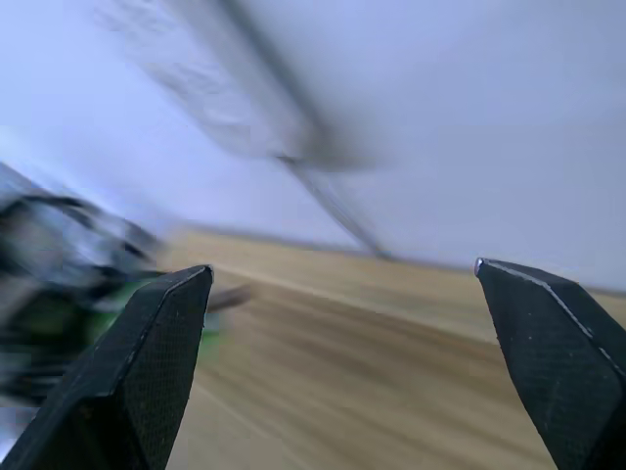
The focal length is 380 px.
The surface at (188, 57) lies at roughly 21.1 cm from the camera.
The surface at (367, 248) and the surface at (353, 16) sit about 26.4 cm from each other.
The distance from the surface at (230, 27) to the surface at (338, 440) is 29.3 cm.
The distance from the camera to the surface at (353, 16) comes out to 17.4 cm.
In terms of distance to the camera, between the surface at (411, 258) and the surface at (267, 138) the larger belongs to the surface at (411, 258).
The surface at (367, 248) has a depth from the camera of 40.9 cm.
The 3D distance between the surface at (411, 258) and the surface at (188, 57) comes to 26.1 cm.
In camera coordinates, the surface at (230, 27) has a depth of 19.3 cm.
